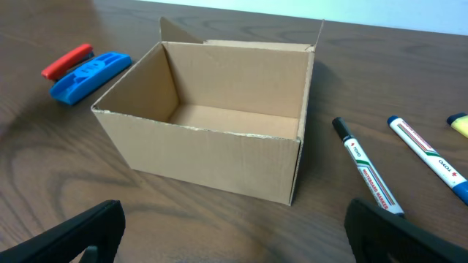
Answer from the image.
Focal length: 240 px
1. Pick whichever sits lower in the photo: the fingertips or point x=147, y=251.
point x=147, y=251
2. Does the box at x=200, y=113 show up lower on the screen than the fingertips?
no
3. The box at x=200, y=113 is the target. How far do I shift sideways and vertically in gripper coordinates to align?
left by 4.6 centimeters and down by 4.9 centimeters
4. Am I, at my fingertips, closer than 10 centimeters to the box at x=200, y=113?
no
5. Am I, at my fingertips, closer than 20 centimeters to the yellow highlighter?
no
